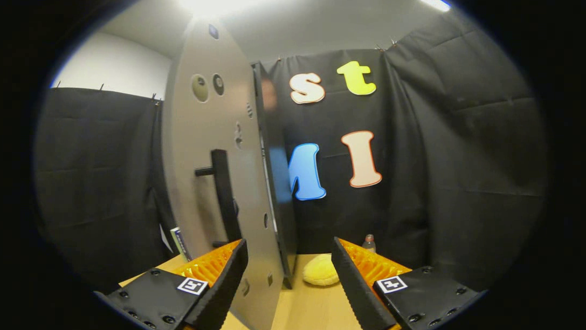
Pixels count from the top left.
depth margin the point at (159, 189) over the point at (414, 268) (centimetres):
33.8
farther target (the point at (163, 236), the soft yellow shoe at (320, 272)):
point at (163, 236)
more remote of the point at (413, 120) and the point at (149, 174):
point at (149, 174)
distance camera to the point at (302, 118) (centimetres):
93.0
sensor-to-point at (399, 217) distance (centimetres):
75.4
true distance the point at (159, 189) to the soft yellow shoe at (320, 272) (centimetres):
116.6
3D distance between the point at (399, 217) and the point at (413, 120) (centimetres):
58.8
